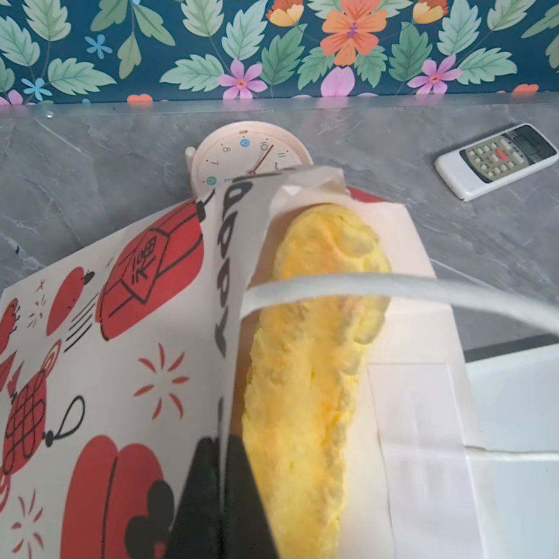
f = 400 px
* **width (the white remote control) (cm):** 6
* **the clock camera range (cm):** 42
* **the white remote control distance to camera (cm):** 43
